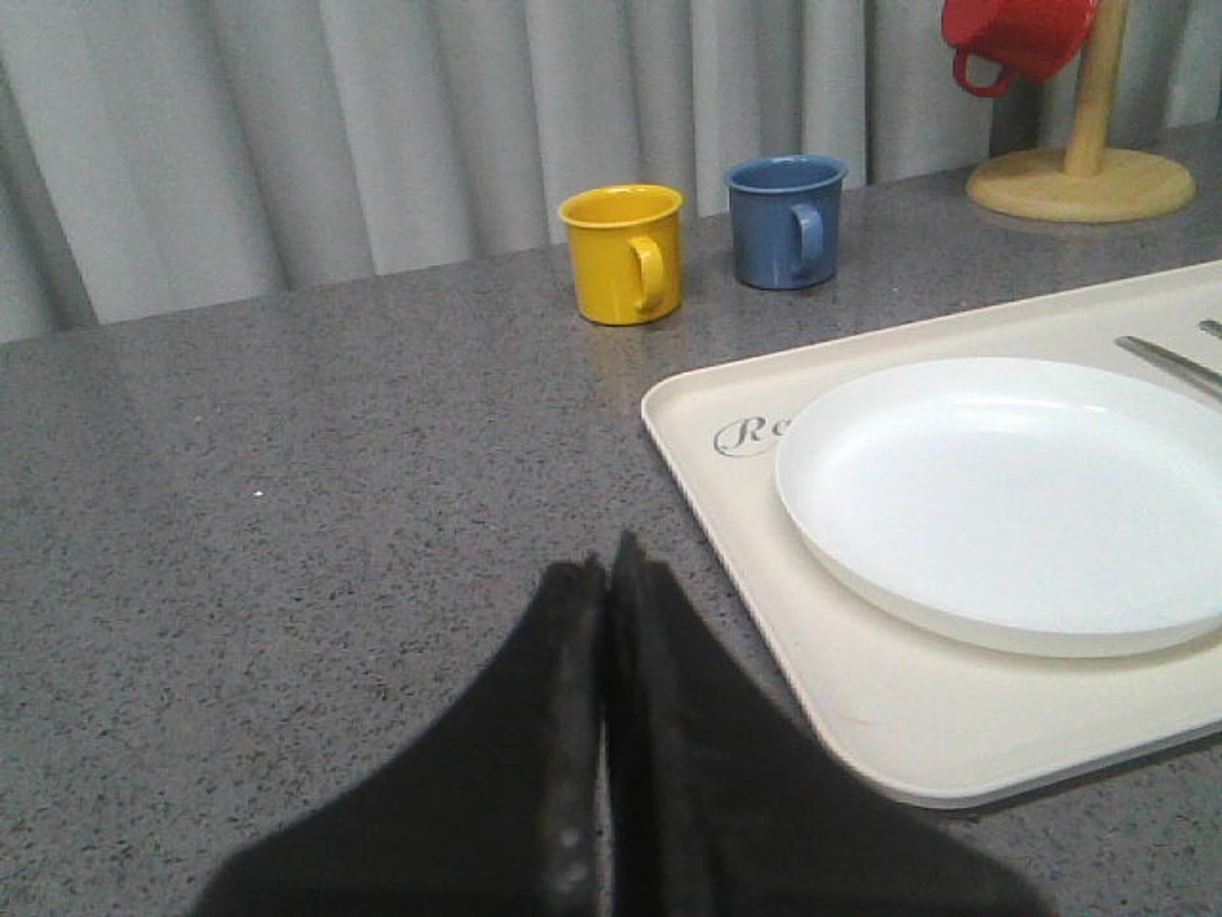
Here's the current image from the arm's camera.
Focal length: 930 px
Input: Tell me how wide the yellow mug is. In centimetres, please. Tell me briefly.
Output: Just about 6.7 cm.
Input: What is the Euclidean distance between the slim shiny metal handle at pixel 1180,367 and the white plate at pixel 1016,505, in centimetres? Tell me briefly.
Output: Close to 15.8 cm.
